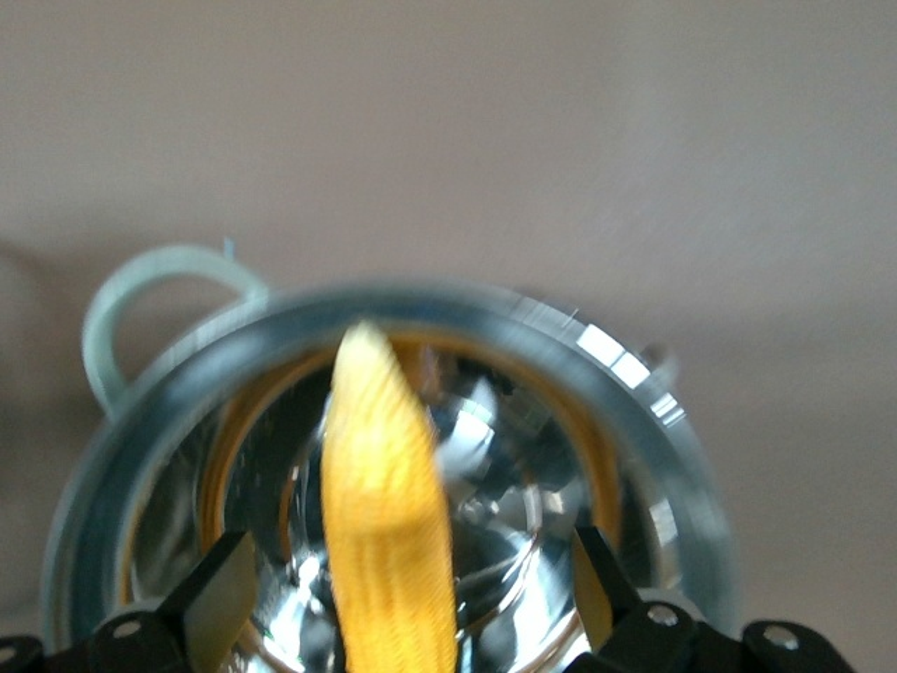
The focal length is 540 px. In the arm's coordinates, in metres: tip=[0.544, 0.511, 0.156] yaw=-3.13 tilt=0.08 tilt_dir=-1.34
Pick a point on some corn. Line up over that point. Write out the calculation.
Corn: at (386, 505)
Where the gripper would land: (424, 493)
Error right in the picture ≈ -0.014 m
Error up in the picture ≈ -0.002 m
Picture right, in the arm's axes = (cos(yaw), sin(yaw)) = (cos(-3.13), sin(-3.13)) = (-1.000, -0.012)
Picture up, in the arm's axes = (-sin(yaw), cos(yaw)) = (0.012, -1.000)
Move = error right · picture right + error up · picture up = -0.014 · (-1.000, -0.012) + (-0.002) · (0.012, -1.000) = (0.014, 0.002) m
Target = tip + move = (0.544, 0.511) + (0.014, 0.002) = (0.558, 0.513) m
Length of the move = √(0.014² + 0.002²) = 0.014 m
Already lined up (within 0.02 m)? 0.014 < 0.02, so yes
